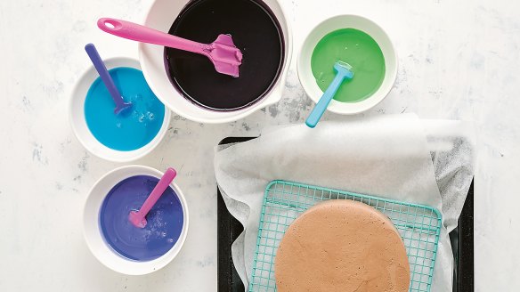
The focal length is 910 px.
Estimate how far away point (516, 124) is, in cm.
139.4
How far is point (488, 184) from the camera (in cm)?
139.6
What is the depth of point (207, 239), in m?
1.41
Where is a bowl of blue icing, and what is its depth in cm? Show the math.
Position in the image: (125, 234)
Edge pixels: (107, 174), (160, 268)
Size in pixels = √((160 − 107)² + (268 − 174)²) = 108 px
True size ≈ 16.6 cm
Depth = focal length × true size / size in pixels = 910 × 16.6 / 108 = 139.9 cm
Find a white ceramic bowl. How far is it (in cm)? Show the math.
Position in the image: (99, 238)
Edge pixels: (106, 174), (142, 274)
Size in pixels = √((142 − 106)² + (274 − 174)²) = 106 px
True size ≈ 16.3 cm
Depth = focal length × true size / size in pixels = 910 × 16.3 / 106 = 139.9 cm
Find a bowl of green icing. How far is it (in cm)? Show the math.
Position in the image: (353, 52)
Edge pixels: (305, 38), (392, 86)
Size in pixels = √((392 − 305)² + (86 − 38)²) = 99 px
True size ≈ 14.6 cm
Depth = focal length × true size / size in pixels = 910 × 14.6 / 99 = 134.2 cm
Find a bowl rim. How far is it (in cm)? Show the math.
Position in the image: (133, 263)
Edge pixels: (109, 171), (155, 271)
Size in pixels = √((155 − 109)² + (271 − 171)²) = 110 px
True size ≈ 16.6 cm
Depth = focal length × true size / size in pixels = 910 × 16.6 / 110 = 137.3 cm
